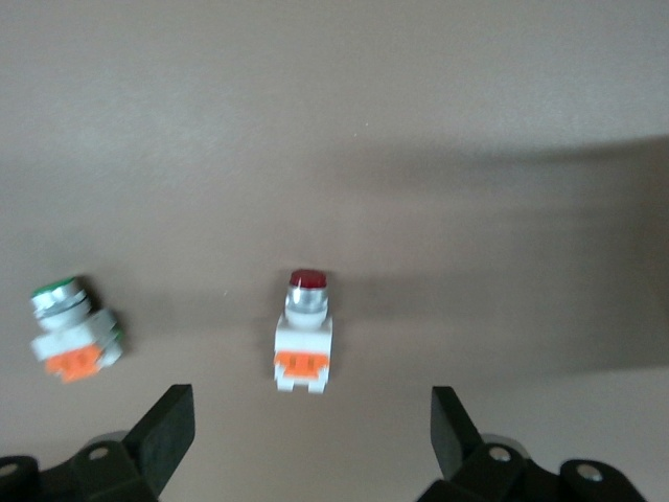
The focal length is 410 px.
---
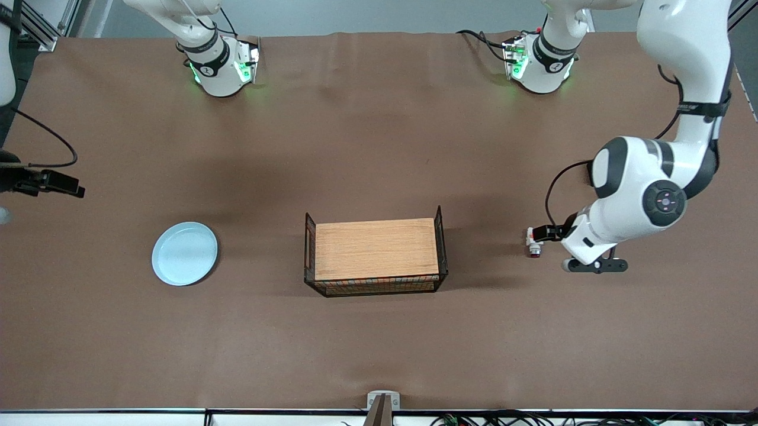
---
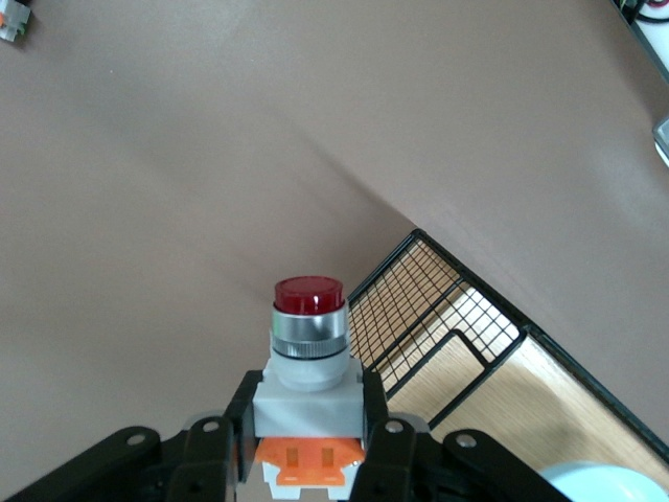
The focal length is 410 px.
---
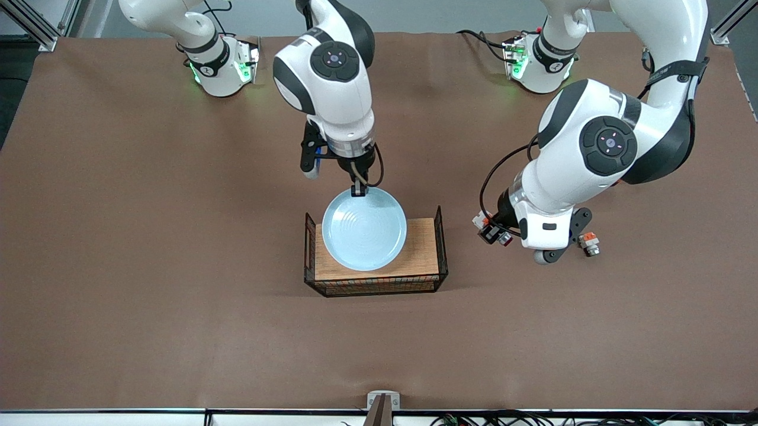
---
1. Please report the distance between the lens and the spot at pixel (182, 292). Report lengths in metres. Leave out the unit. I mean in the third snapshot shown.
0.459
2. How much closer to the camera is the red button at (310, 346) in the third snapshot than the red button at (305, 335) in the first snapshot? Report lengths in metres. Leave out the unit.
0.131
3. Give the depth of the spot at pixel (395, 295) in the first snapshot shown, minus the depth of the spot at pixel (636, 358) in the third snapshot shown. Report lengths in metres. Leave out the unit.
-0.222
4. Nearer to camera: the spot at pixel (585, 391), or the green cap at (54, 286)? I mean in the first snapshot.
green cap at (54, 286)
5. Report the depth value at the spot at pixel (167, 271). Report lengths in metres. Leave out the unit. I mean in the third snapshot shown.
0.452
